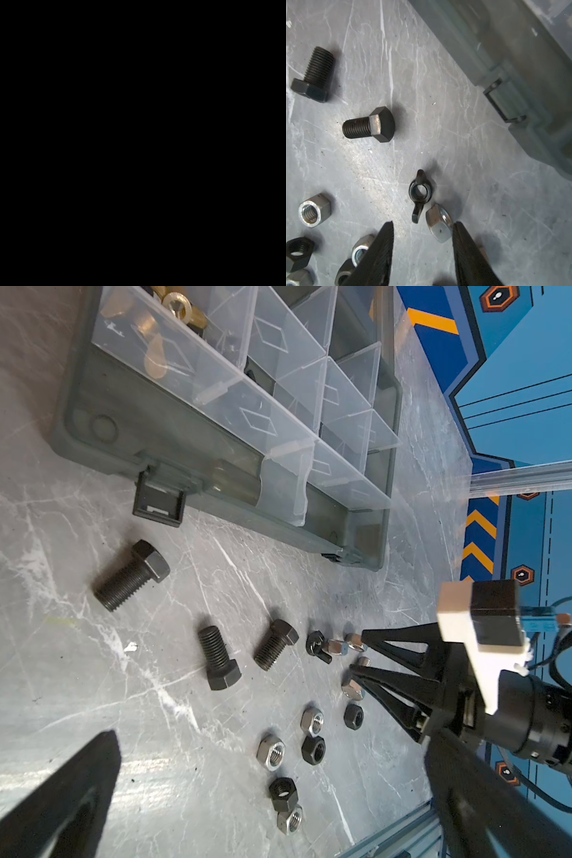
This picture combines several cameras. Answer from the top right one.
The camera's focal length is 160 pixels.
<question>How far are the gripper fingertips from the silver nut at pixel (438, 226)?</question>
<answer>2.9 cm</answer>
<question>How much farther forward along the gripper's pointing direction is the black wing nut at pixel (419, 192) than the fingertips?</question>
<answer>4.3 cm</answer>
